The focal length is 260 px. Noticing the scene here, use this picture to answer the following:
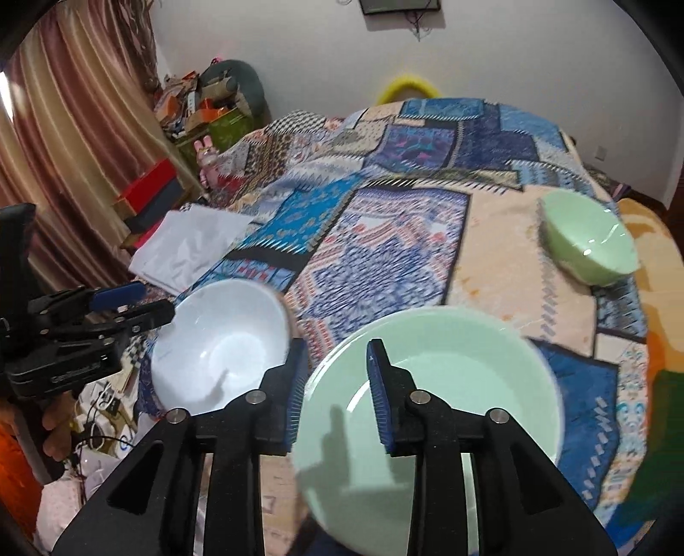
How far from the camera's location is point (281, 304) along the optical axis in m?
0.220

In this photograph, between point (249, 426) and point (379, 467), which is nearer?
point (249, 426)

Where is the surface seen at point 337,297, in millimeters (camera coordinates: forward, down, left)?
(271, 13, -3)

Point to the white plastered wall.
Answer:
(299,51)

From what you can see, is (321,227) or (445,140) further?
(445,140)

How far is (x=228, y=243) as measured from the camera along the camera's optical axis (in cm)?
60.3

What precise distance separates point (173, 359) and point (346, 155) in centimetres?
53.7

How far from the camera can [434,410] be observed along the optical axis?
6.5cm

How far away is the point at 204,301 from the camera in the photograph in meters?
0.248

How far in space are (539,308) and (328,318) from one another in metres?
0.202

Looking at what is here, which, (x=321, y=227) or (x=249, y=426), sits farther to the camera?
(x=321, y=227)

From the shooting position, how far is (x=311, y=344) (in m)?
0.244

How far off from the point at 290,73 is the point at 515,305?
5.549 ft

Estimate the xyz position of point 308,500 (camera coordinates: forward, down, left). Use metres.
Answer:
(0.133, 0.144, 0.018)

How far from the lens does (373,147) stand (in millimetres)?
599

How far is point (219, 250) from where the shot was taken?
24.03 inches

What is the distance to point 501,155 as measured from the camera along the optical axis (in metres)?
0.422

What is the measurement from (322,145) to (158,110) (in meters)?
1.421
